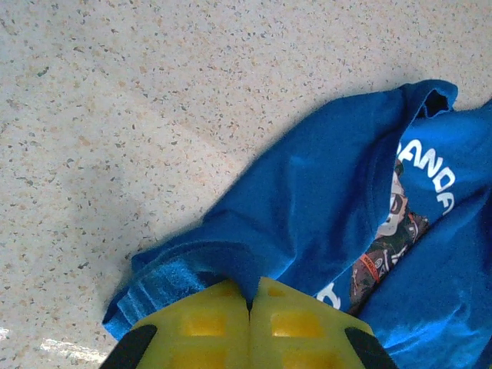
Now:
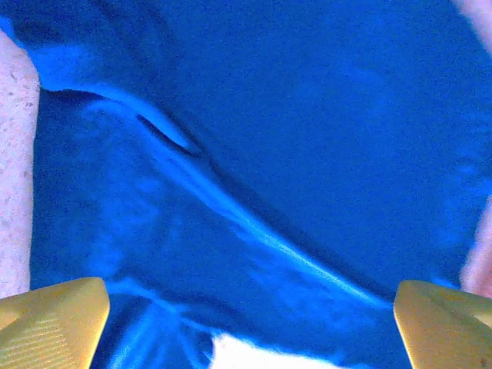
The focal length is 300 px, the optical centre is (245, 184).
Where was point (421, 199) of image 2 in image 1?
out of view
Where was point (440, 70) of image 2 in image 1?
out of view
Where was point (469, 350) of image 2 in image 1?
on the gripper
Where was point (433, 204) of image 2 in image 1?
out of view
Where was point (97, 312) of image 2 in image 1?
on the gripper
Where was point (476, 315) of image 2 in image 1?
on the gripper
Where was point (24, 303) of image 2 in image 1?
on the gripper
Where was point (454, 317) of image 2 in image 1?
on the gripper
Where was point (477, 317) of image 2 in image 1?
on the gripper
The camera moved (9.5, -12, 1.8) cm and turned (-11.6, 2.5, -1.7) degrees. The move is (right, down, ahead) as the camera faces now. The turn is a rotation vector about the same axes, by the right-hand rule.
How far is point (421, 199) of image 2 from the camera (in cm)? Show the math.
In image 1: out of view, so can't triangulate
Depth by eye ≈ 37.0 cm
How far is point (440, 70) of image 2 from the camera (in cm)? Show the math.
In image 1: out of view, so can't triangulate
Depth by eye ≈ 33.9 cm
